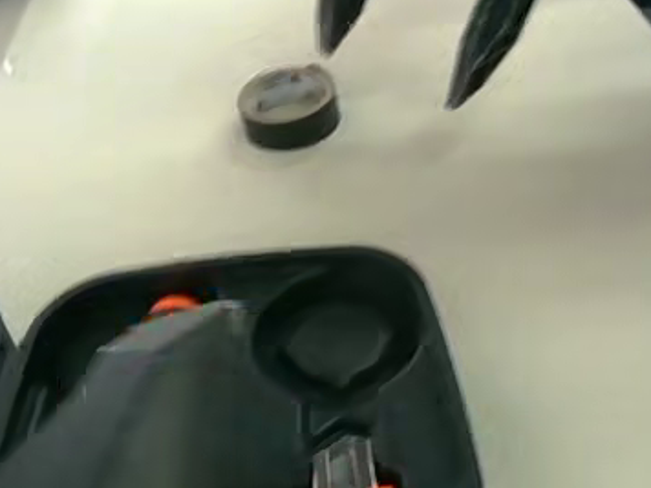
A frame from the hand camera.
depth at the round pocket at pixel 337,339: 0.233 m
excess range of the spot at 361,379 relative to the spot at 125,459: 0.148 m
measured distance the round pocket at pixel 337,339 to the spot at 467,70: 0.138 m
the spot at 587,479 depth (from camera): 0.202 m
